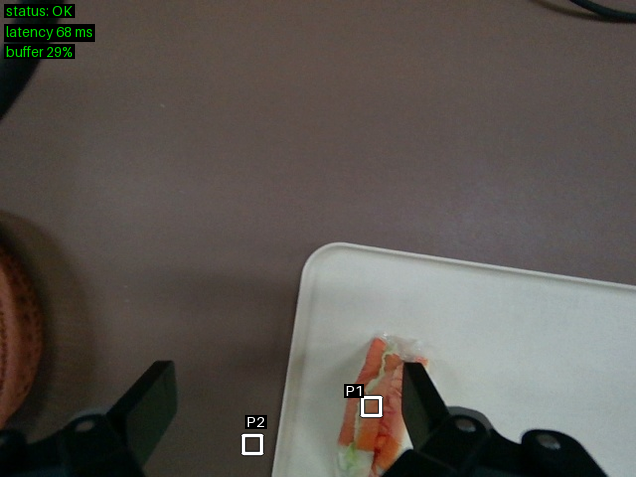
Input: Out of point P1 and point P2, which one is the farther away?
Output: Point P2 lies farther out.
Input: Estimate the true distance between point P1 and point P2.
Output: Estimated: 14.8 centimetres.
